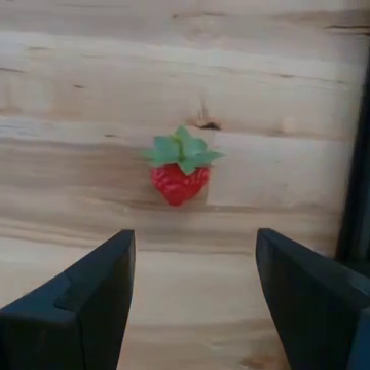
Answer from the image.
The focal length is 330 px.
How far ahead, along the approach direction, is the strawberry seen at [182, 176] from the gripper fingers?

around 7.3 cm

